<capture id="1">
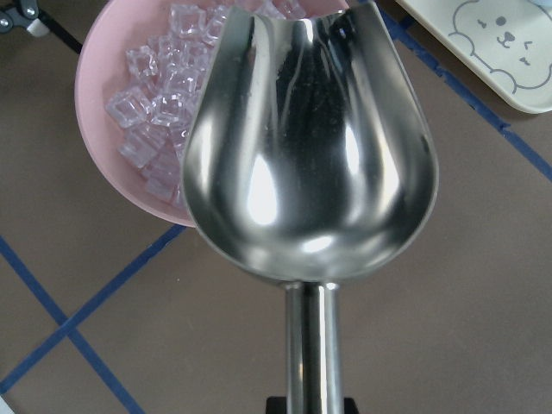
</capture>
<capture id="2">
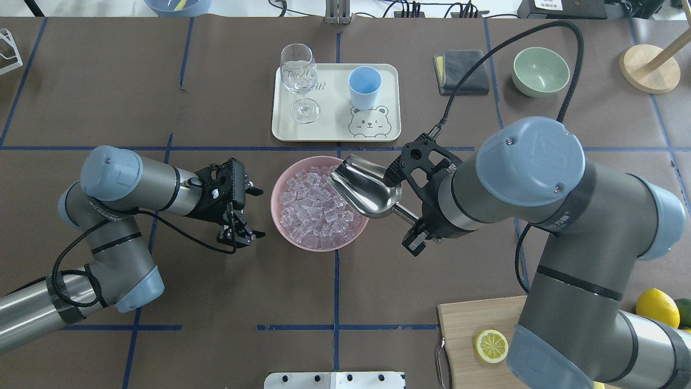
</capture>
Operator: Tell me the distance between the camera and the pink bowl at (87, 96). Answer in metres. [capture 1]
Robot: Its depth is about 0.282 m.
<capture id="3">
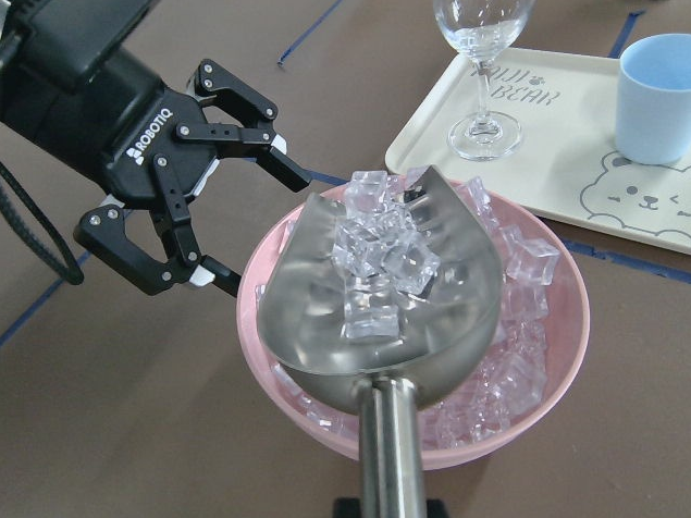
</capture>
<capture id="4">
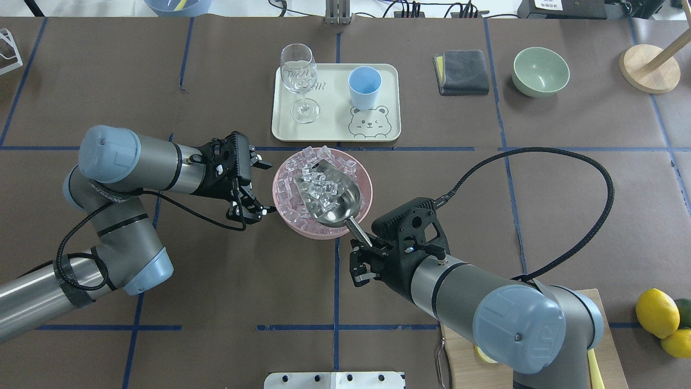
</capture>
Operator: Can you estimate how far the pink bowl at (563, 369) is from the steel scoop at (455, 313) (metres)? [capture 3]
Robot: Around 0.135 m.
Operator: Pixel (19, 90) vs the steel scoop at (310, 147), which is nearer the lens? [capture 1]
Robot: It looks like the steel scoop at (310, 147) is nearer.
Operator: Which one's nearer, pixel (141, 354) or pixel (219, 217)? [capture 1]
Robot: Looks like pixel (219, 217).
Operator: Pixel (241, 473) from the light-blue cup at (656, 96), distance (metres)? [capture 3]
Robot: Approximately 0.413 m.
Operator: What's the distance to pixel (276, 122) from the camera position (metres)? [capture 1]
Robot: Estimated at 0.131 m.
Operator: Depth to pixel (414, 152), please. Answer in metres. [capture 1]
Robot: It's roughly 0.133 m from the lens.
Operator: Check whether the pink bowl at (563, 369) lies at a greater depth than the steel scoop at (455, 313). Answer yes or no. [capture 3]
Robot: Yes.
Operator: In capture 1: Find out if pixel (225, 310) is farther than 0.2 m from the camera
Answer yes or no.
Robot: Yes.
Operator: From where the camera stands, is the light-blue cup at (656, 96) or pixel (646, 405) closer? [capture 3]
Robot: It's pixel (646, 405).
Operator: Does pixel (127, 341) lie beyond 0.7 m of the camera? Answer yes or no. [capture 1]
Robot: No.
